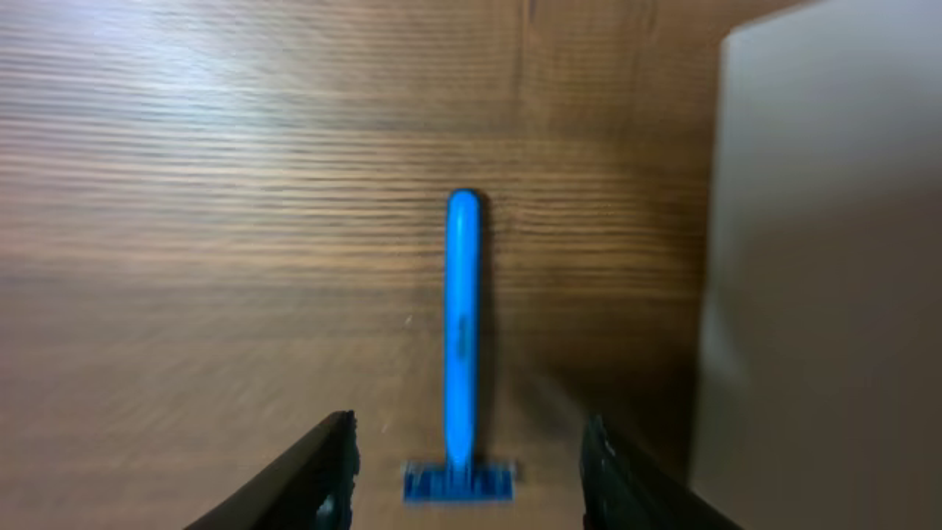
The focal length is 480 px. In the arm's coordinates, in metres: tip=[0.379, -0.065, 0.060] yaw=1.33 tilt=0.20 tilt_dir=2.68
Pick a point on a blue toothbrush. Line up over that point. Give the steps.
Blue toothbrush: at (459, 480)
Going straight down, the gripper lands at: (461, 324)
Gap right in the image ≈ 0.000 m
Gap up in the image ≈ -0.062 m
Image right, in the arm's axes = (cos(yaw), sin(yaw)) = (cos(1.33), sin(1.33)) = (0.238, 0.971)
Image up, in the arm's axes = (-sin(yaw), cos(yaw)) = (-0.971, 0.238)
Move = gap right · image right + gap up · image up = 0.000 · (0.238, 0.971) + (-0.062) · (-0.971, 0.238) = (0.060, -0.015) m
Target = tip + move = (0.379, -0.065) + (0.060, -0.015) = (0.439, -0.080) m
Length of the move = √(0.060² + (-0.015)²) = 0.062 m
Lined up before the move (within 0.02 m)? 0.062 ≥ 0.02, so no
